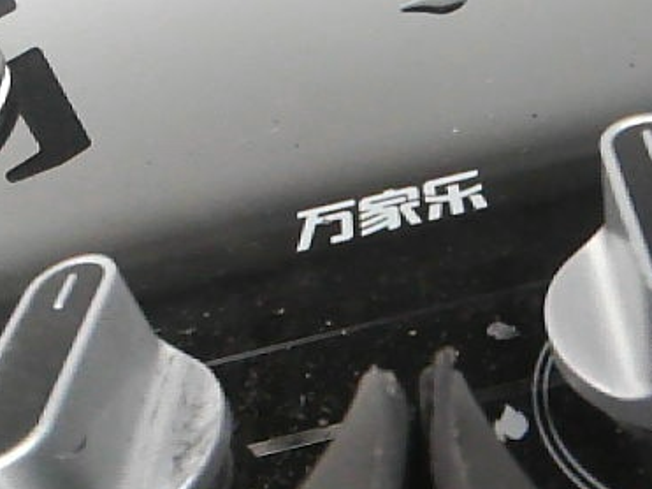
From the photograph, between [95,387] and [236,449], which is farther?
[236,449]

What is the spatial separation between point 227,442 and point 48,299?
0.036 meters

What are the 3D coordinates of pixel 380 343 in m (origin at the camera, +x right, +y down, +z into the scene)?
(0.011, 0.019, 0.170)

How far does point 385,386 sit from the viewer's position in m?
0.099

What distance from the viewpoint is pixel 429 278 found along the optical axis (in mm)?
180

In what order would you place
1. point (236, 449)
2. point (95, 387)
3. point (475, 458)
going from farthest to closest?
point (236, 449) → point (95, 387) → point (475, 458)

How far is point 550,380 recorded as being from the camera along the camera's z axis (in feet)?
0.494

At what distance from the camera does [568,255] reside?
17.3cm

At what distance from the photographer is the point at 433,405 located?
0.093 m

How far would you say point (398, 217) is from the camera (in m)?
0.199

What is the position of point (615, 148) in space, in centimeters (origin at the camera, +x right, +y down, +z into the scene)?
(4.5, -1.5, 13.0)

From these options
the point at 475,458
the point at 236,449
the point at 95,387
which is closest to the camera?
the point at 475,458

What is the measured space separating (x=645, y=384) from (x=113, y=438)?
0.077m

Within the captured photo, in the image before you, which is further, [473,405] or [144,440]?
[144,440]

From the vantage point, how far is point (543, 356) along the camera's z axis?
15.6cm

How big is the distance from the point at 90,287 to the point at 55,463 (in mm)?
30

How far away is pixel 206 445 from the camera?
140 millimetres

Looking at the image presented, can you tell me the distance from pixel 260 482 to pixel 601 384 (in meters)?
0.063

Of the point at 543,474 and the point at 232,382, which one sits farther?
the point at 232,382

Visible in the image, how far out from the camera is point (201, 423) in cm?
14.3

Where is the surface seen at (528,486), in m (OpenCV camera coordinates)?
(0.018, 0.021, 0.075)

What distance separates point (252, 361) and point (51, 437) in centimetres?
6.0

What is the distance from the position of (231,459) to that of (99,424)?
31 mm
